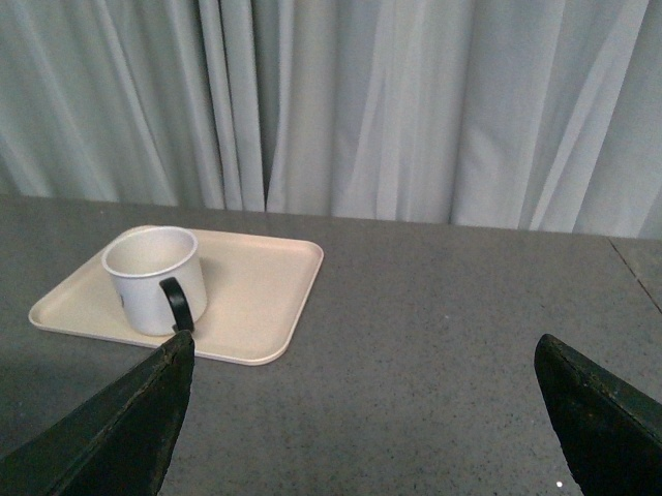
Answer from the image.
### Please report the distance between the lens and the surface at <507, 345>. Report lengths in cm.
The camera is 43.0 centimetres from the surface at <507, 345>.

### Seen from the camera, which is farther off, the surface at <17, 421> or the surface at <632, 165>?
I think the surface at <632, 165>.

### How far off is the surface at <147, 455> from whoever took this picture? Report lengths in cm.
7.8 centimetres.

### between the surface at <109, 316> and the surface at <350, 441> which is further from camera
The surface at <109, 316> sits farther back.

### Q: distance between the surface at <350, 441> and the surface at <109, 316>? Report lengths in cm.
Estimated: 31.7 centimetres.

